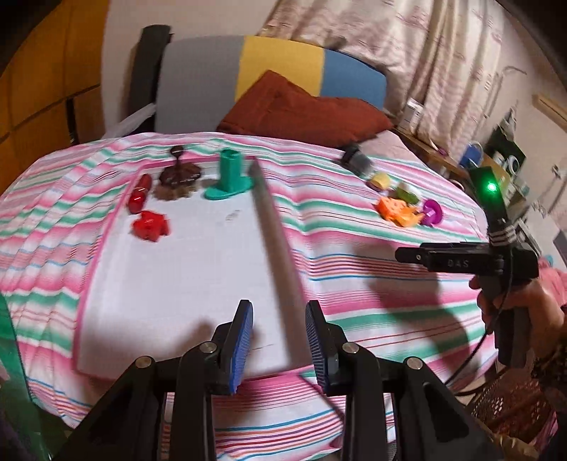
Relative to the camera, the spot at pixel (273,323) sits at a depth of 6.9 in.
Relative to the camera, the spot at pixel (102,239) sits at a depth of 6.8 in.
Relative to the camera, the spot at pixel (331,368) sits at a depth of 2.5 in.
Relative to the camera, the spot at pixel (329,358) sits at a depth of 2.6 in.
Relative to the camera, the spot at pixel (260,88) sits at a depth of 20.0 in.
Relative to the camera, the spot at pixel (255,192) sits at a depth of 11.6 in.
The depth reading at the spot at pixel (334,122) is 21.7 in.
